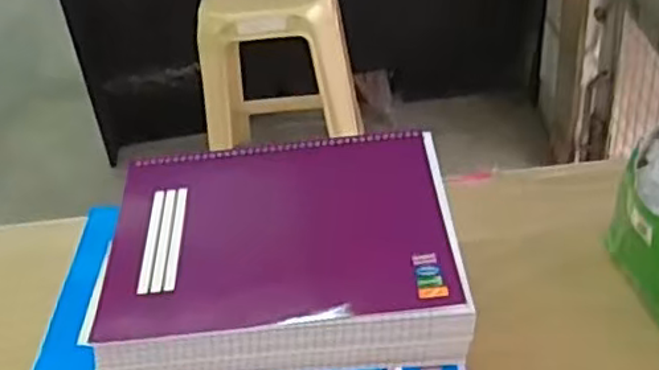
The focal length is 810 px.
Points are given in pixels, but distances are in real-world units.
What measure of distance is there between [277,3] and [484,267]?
1472 mm

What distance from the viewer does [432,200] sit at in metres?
0.62

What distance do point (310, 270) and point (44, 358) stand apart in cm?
20.8

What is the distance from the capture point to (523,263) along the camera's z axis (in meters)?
0.87

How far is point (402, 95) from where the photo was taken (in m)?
2.90

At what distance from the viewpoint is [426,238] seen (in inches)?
22.96

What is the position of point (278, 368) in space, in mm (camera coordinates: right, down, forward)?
(-35, 126, 563)

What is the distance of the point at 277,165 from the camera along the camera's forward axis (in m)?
0.68

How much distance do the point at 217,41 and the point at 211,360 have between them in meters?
1.71

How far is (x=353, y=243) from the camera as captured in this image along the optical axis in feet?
1.95

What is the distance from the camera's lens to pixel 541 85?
9.235ft

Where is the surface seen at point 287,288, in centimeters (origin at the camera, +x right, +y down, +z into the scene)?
(-2.9, 7.2, 56.9)

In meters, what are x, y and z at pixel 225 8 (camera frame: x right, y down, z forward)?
(-0.286, -0.486, 2.188)

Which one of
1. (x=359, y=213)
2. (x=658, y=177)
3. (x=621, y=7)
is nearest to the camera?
(x=359, y=213)

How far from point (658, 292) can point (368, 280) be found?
340 mm

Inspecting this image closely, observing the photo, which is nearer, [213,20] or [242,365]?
[242,365]

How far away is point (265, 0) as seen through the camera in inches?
86.15

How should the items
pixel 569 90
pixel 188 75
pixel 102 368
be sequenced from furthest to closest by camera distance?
pixel 188 75 → pixel 569 90 → pixel 102 368

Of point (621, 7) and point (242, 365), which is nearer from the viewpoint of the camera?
point (242, 365)

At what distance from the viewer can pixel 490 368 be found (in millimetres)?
727

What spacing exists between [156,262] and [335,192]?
0.15 meters

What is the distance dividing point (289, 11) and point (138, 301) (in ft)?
5.50
